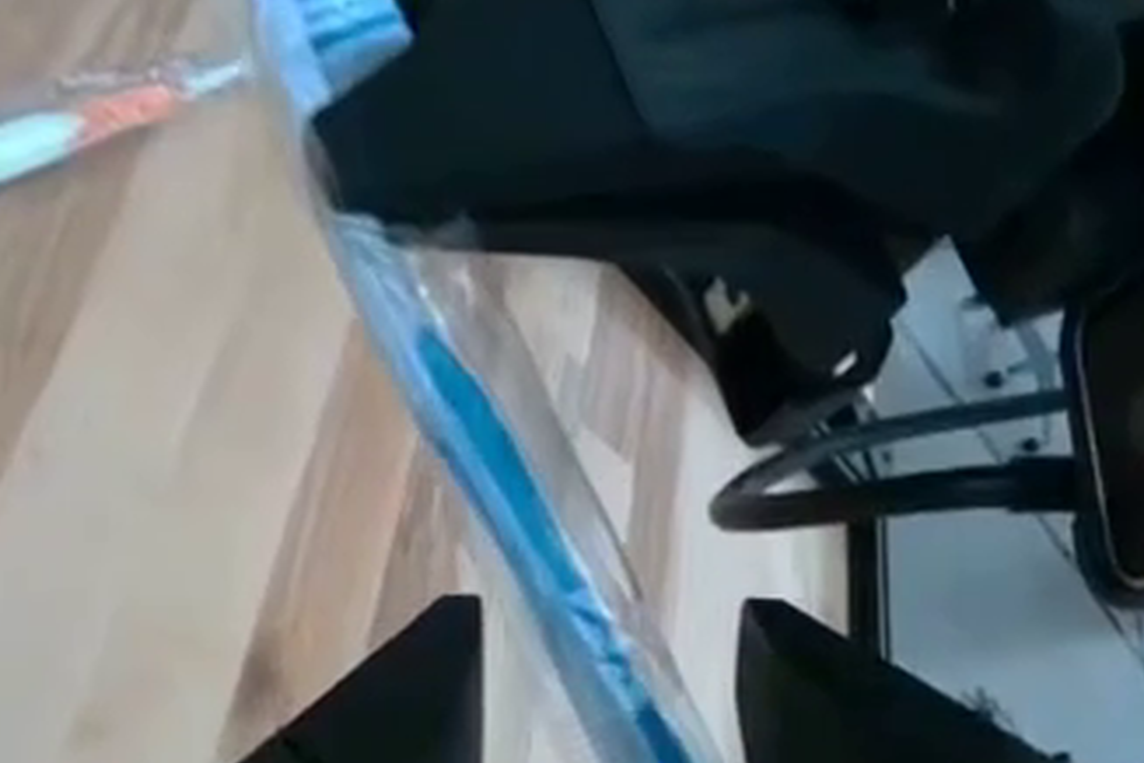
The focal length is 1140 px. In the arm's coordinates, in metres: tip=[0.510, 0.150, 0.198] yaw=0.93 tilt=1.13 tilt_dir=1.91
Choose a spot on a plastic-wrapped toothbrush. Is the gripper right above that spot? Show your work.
Plastic-wrapped toothbrush: at (330, 19)
Spot straight below the gripper: (591, 645)
Error right in the image ≈ -0.029 m
Error up in the image ≈ 0.069 m
Image right, in the arm's axes = (cos(yaw), sin(yaw)) = (cos(0.93), sin(0.93)) = (0.598, 0.802)
Image up, in the arm's axes = (-sin(yaw), cos(yaw)) = (-0.802, 0.598)
Move = error right · image right + error up · image up = -0.029 · (0.598, 0.802) + 0.069 · (-0.802, 0.598) = (-0.073, 0.018) m
Goal = tip + move = (0.510, 0.150) + (-0.073, 0.018) = (0.437, 0.168) m
Distance to move = √((-0.073)² + 0.018²) = 0.075 m
Lined up (within 0.02 m)? 0.075 ≥ 0.02, so no
